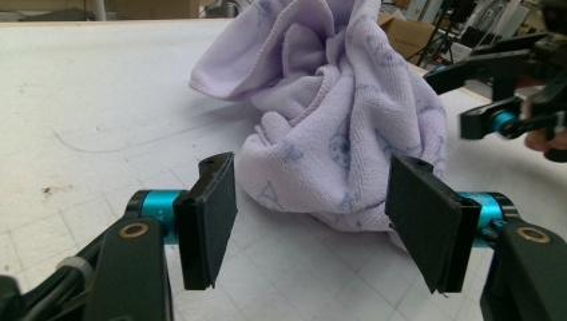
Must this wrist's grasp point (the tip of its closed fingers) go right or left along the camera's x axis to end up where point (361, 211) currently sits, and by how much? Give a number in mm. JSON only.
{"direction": "right", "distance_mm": 28}

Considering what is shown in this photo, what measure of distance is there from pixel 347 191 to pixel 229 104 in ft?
0.510

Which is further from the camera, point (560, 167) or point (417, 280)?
point (560, 167)

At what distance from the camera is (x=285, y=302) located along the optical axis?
0.431 feet

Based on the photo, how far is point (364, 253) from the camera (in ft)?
0.530

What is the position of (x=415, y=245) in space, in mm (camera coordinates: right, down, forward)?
(38, 24, 82)

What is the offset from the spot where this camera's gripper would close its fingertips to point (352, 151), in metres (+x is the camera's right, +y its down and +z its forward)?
(0.024, -0.010, 0.032)

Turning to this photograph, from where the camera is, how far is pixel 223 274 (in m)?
0.136

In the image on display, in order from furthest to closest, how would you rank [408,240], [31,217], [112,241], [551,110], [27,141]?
[551,110]
[27,141]
[31,217]
[408,240]
[112,241]

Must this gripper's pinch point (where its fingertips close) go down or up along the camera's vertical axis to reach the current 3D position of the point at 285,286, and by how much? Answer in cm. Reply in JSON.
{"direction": "down", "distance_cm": 5.4}

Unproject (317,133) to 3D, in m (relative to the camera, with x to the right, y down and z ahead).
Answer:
(0.017, -0.013, 0.141)

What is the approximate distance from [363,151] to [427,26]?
2882 mm

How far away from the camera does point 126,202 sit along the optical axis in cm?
15.5

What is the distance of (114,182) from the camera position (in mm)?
164

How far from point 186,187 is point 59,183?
66 mm

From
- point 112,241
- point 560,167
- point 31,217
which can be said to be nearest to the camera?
point 112,241

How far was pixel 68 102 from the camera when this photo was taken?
8.36 inches

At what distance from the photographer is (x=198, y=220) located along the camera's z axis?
69 mm

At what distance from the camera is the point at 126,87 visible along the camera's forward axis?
244mm

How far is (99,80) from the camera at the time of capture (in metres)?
0.244

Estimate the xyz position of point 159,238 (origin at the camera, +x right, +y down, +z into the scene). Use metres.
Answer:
(-0.027, 0.017, 0.062)

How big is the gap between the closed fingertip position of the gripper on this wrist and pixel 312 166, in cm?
2.6

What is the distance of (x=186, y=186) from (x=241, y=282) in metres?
0.068

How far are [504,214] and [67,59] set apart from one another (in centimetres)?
33.0

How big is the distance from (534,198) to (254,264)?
0.252m

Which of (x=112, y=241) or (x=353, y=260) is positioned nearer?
(x=112, y=241)

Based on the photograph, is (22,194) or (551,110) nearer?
(22,194)
